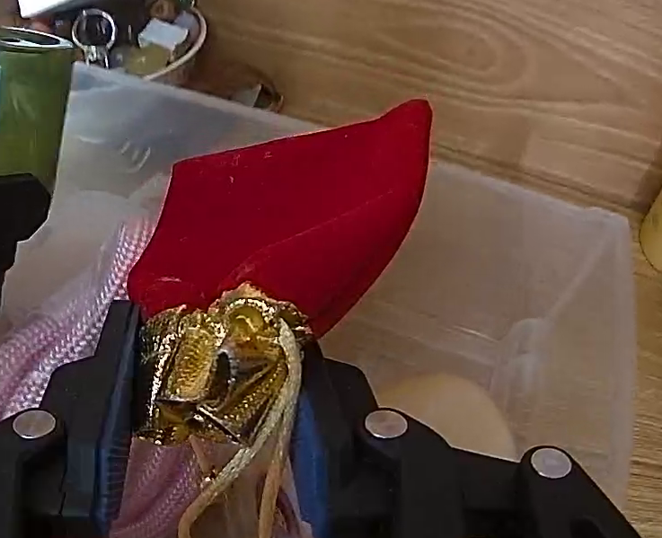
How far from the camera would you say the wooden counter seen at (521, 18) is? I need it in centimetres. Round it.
About 24 cm from the camera.
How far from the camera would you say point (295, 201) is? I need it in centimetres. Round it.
Approximately 13 cm.
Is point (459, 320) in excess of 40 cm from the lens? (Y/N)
N.
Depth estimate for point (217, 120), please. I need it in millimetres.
I'd estimate 184 mm.
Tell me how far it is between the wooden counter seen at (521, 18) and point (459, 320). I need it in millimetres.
approx 145 mm
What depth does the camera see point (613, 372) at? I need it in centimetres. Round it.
Maybe 14 cm.
